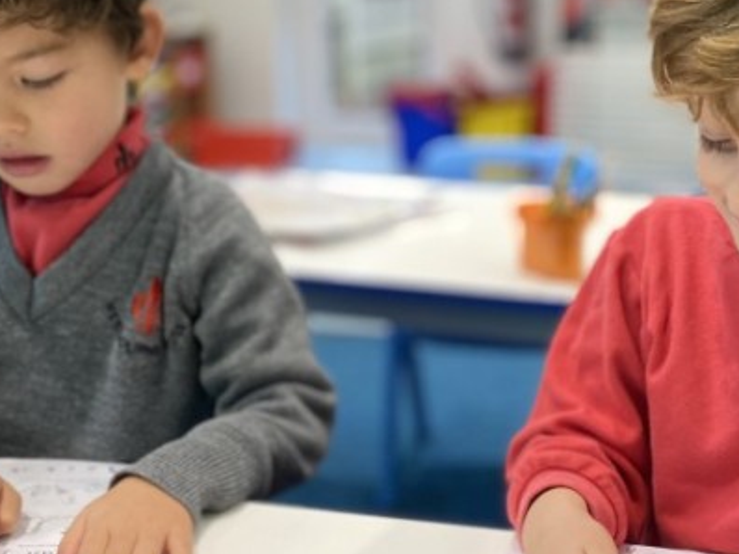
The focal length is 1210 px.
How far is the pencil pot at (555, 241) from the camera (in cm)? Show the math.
Endpoints: (548, 199), (548, 280)
Real size ≈ 11.2 cm
Apparent size = 280 - 199 = 81 px
Depth = focal length × real size / apparent size = 1210 × 11.2 / 81 = 167.3 cm
